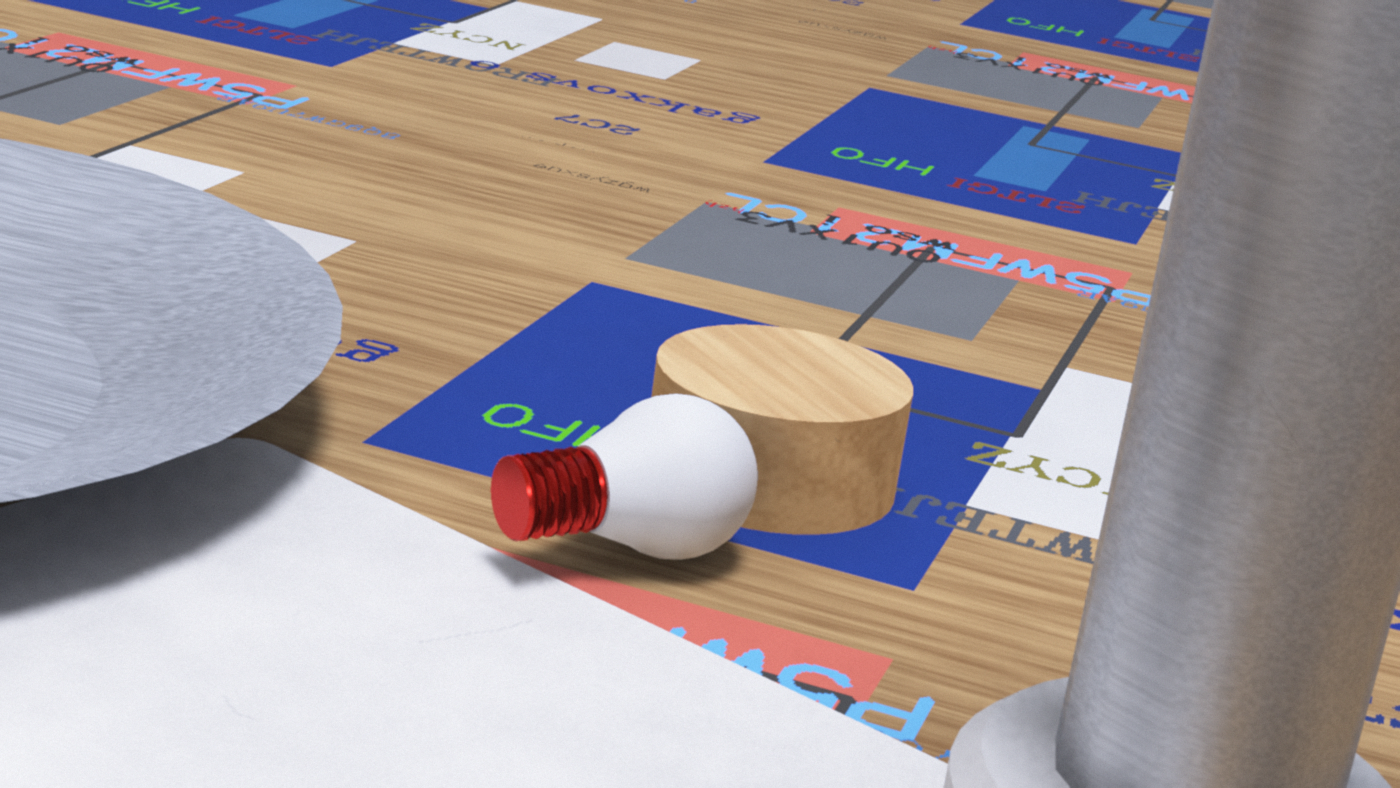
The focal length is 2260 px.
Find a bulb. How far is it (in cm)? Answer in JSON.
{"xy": [637, 481], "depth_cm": 43.0}
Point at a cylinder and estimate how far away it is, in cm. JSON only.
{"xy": [800, 419], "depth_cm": 46.0}
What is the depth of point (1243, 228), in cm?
27.9
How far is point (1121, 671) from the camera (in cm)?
30.5
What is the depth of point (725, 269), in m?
0.63
